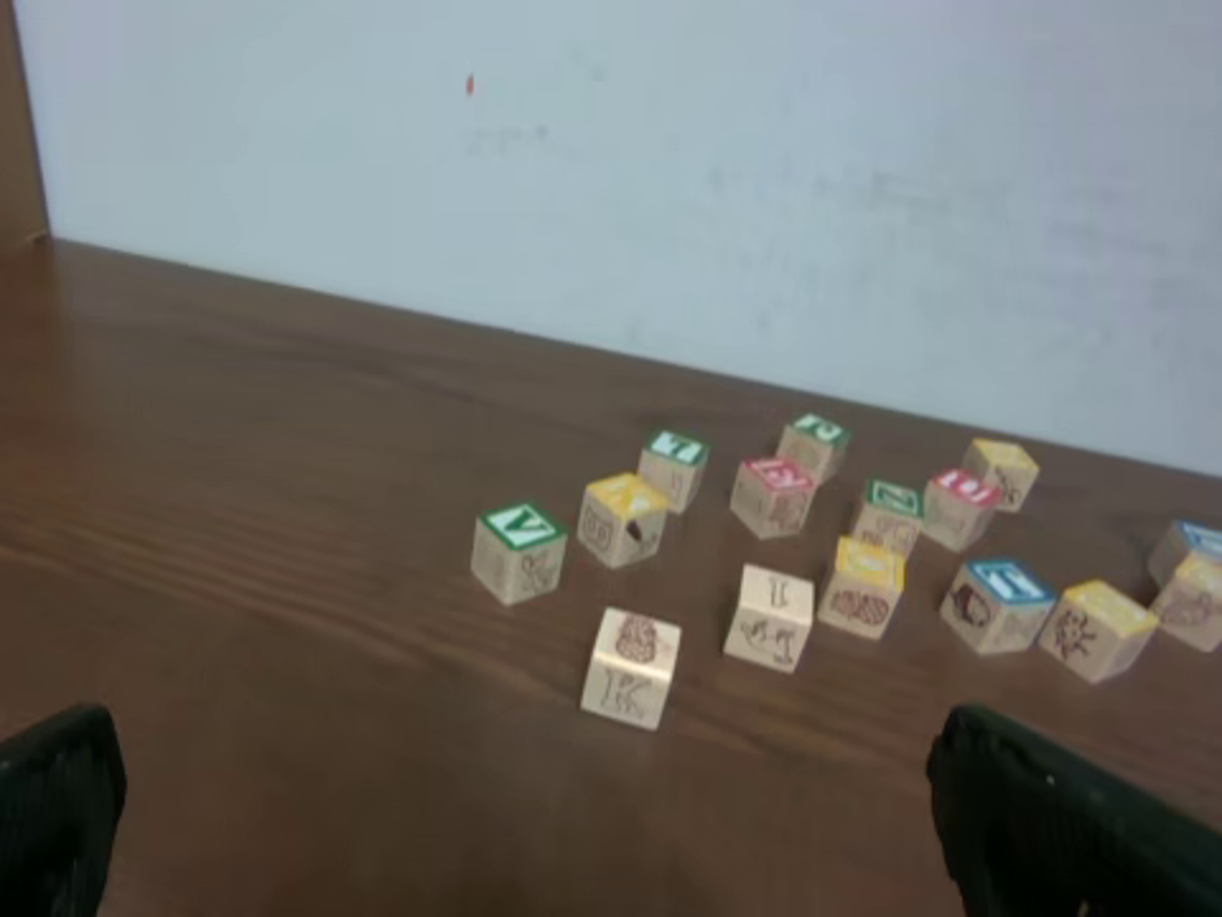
Prompt: From this view, does the pale pineapple block seen at (x=866, y=574) appear narrower than 2in?
Response: Yes.

Prompt: In the photo, is the pale pineapple block seen at (x=866, y=574) right or left of the wooden block seen at (x=1101, y=627)?
Response: Left.

